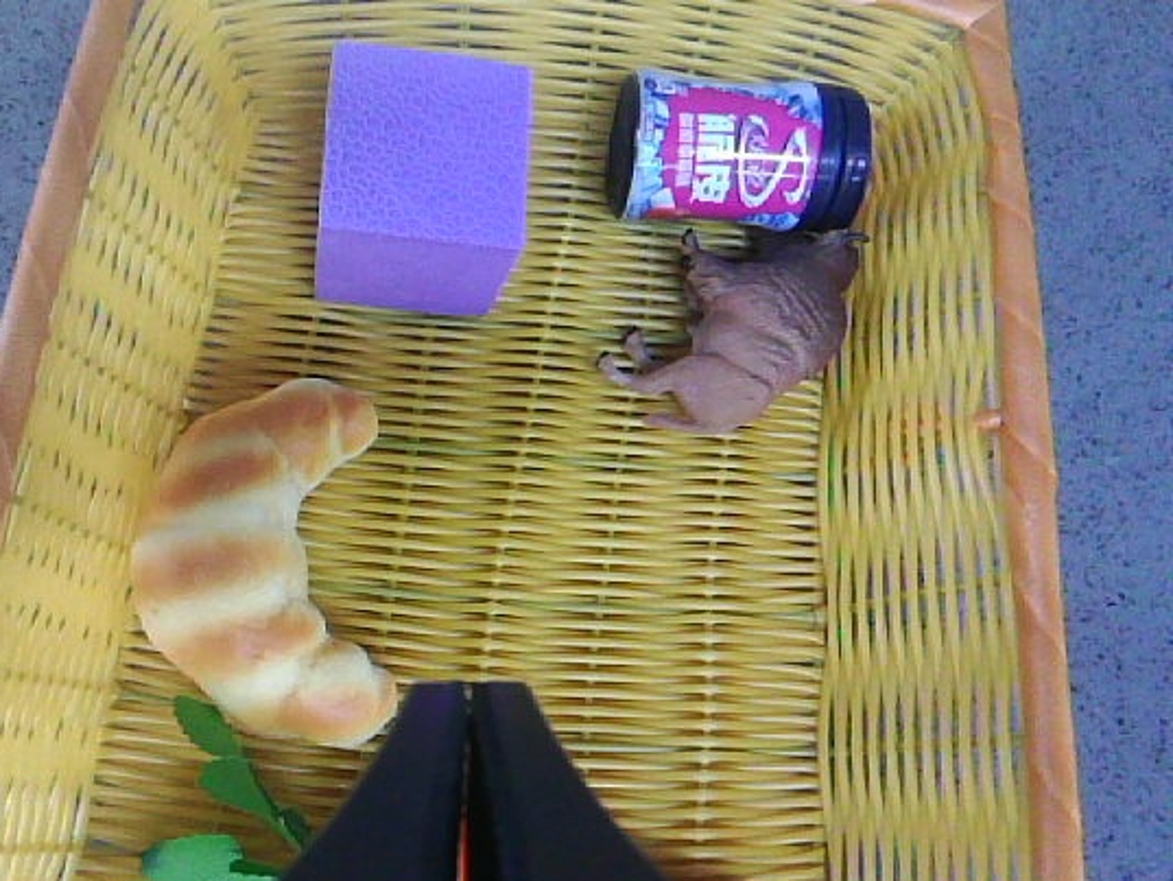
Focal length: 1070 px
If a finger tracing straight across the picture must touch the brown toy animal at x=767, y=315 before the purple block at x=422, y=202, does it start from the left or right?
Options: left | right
right
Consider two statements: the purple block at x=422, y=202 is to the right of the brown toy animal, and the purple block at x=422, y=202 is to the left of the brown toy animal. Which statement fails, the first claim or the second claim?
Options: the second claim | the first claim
the first claim
